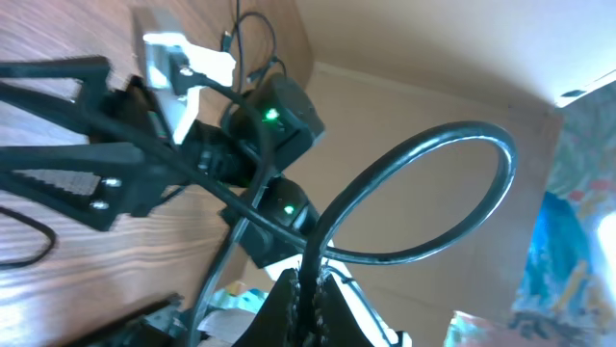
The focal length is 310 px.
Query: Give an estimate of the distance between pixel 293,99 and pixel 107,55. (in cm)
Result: 24.5 cm
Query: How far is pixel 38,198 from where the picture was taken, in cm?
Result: 17.5 cm
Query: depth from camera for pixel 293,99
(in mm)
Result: 254 mm
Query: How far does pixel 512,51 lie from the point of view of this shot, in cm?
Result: 71.2 cm
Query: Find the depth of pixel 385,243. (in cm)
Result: 95.5 cm
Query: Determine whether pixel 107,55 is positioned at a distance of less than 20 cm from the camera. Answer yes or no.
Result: no
